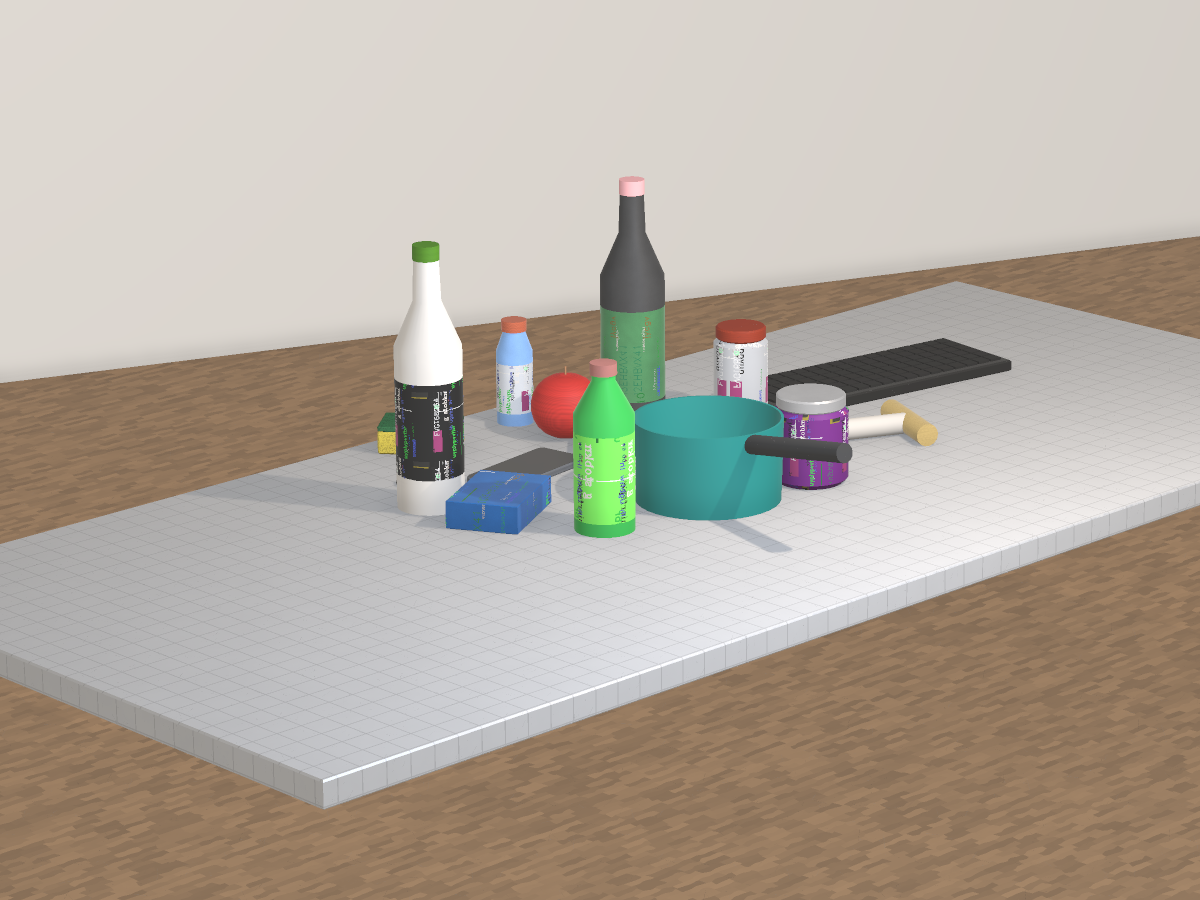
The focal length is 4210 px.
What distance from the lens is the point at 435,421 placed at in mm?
4645

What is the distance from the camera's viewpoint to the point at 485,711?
13.410ft

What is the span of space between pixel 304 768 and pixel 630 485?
0.76 meters

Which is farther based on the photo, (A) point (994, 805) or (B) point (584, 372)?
(B) point (584, 372)

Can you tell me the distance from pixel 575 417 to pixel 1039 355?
35.83 inches

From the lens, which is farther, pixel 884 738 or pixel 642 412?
pixel 884 738

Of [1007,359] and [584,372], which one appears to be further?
[584,372]

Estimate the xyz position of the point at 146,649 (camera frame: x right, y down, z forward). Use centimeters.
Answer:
(-45.9, 20.2, 426.6)

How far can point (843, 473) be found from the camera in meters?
4.76

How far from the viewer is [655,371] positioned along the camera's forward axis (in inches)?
194.84

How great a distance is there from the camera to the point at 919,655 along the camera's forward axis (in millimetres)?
6371

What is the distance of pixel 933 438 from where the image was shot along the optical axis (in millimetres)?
4910

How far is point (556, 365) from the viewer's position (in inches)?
311.55

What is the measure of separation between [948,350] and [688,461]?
70.7cm

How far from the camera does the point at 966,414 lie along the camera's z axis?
16.509ft

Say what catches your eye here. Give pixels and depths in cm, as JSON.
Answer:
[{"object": "pot", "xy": [716, 457], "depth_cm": 462.7}]

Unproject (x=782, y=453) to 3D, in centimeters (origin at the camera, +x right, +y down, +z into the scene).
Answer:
(19.8, 0.4, 457.6)

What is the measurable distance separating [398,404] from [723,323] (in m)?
0.49
